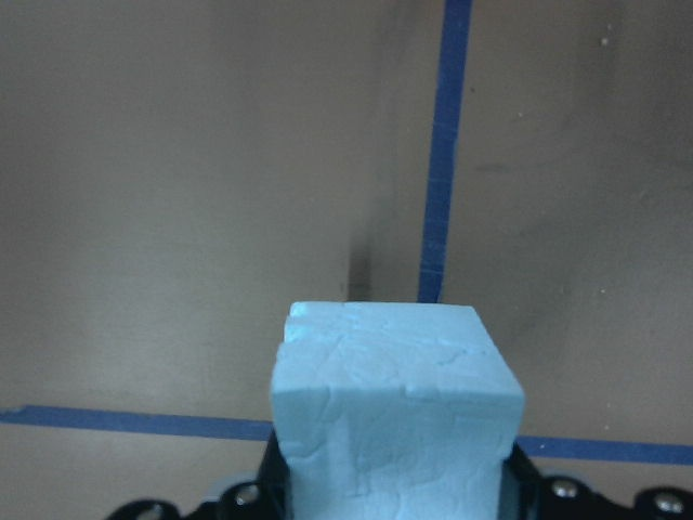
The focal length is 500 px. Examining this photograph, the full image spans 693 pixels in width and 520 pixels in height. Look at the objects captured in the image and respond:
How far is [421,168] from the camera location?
0.650ft

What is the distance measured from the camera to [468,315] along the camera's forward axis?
0.156 metres

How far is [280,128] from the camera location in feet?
0.641

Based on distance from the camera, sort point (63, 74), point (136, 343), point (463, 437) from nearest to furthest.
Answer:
point (463, 437)
point (63, 74)
point (136, 343)

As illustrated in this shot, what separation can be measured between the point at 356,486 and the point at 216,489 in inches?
5.53

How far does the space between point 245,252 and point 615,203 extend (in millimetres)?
150

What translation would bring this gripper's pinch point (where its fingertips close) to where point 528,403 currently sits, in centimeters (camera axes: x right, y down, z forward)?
(6.7, 0.5, 5.9)

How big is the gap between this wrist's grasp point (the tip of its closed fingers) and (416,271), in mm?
73

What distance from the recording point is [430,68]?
190 millimetres

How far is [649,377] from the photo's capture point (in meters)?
0.216

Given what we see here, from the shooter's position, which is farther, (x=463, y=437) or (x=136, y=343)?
(x=136, y=343)

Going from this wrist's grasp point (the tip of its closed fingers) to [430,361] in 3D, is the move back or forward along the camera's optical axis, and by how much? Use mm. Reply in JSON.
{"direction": "back", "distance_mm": 31}

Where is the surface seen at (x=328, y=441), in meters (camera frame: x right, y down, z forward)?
(-0.005, 0.043, 0.121)

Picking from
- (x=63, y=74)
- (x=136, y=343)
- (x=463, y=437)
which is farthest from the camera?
(x=136, y=343)

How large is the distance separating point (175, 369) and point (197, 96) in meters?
0.114

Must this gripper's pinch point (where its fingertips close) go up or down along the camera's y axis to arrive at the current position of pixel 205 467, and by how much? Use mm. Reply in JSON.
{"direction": "down", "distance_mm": 36}

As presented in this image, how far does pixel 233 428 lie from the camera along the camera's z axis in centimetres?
22.3

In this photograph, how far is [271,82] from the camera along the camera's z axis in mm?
192

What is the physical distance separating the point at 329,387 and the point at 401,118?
4.58 inches

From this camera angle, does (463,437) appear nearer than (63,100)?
Yes

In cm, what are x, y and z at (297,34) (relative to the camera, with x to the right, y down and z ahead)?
(-1.9, -8.4, 18.8)

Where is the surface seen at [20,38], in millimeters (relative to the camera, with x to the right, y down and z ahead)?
(-125, -84, 189)

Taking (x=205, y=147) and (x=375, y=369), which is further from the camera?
(x=205, y=147)

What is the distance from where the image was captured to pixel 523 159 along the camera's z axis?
19.7cm

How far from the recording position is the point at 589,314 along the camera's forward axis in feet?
0.689

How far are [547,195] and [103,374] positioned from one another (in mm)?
201

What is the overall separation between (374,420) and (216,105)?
0.135 metres
